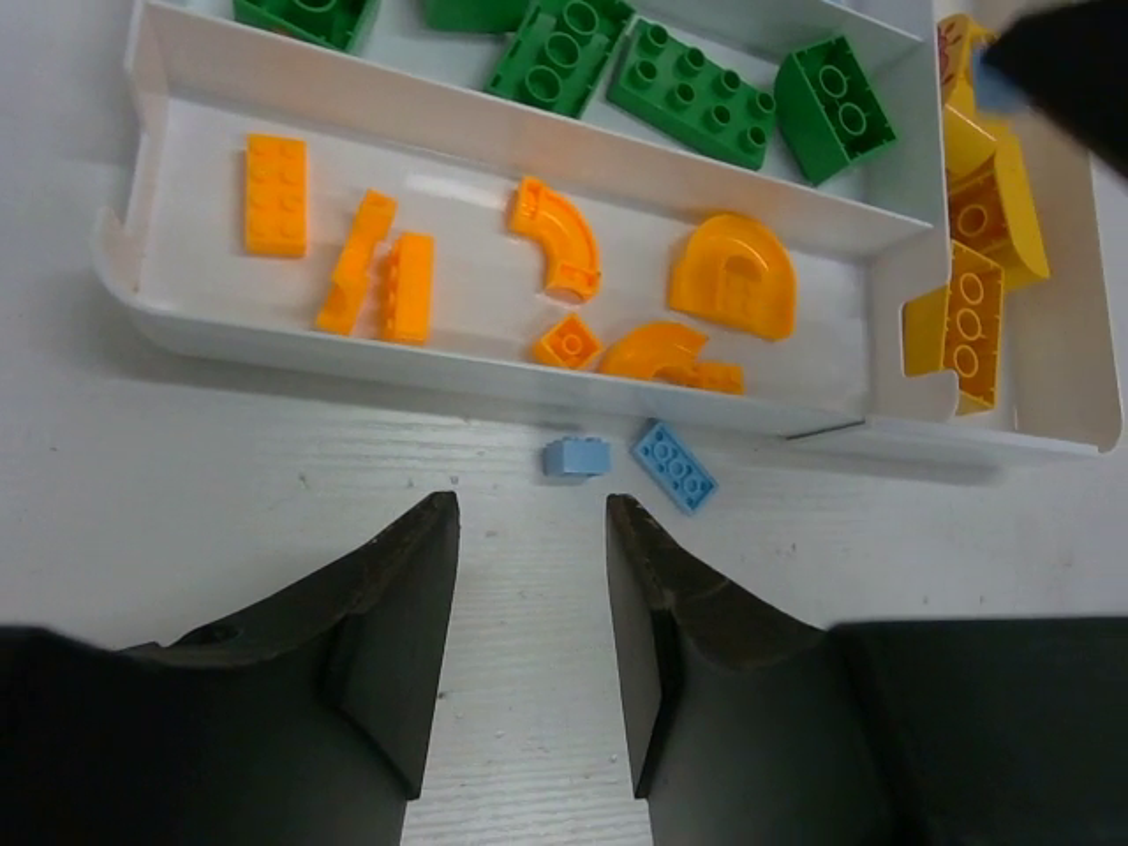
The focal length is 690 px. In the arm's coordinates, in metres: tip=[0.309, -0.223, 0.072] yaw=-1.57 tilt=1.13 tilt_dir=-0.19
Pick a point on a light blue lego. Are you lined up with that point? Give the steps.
Light blue lego: at (663, 457)
Where the gripper would land if lowered vertically: (467, 528)
Offset right in the picture ≈ 0.067 m
Offset up in the picture ≈ 0.025 m
Picture right, in the arm's axes = (cos(yaw), sin(yaw)) = (cos(-1.57), sin(-1.57)) = (0.001, -1.000)
Picture up, in the arm's axes = (-sin(yaw), cos(yaw)) = (1.000, 0.001)
Move = offset right · picture right + offset up · picture up = 0.067 · (0.001, -1.000) + 0.025 · (1.000, 0.001) = (0.025, -0.067) m
New position = tip + move = (0.309, -0.223) + (0.025, -0.067) = (0.334, -0.290) m
Distance to move = √(0.025² + (-0.067)²) = 0.072 m
Lined up (within 0.02 m)? 0.072 ≥ 0.02, so no
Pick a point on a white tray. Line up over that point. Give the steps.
White tray: at (448, 148)
Where the gripper would land if lowered vertically: (467, 528)
Offset right in the picture ≈ -0.012 m
Offset up in the picture ≈ 0.119 m
Picture right, in the arm's axes = (cos(yaw), sin(yaw)) = (cos(-1.57), sin(-1.57)) = (0.001, -1.000)
Picture up, in the arm's axes = (-sin(yaw), cos(yaw)) = (1.000, 0.001)
Move = offset right · picture right + offset up · picture up = -0.012 · (0.001, -1.000) + 0.119 · (1.000, 0.001) = (0.119, 0.012) m
New position = tip + move = (0.309, -0.223) + (0.119, 0.012) = (0.428, -0.211) m
Distance to move = √(0.119² + 0.012²) = 0.120 m
Lined up already (within 0.02 m)? 0.120 ≥ 0.02, so no
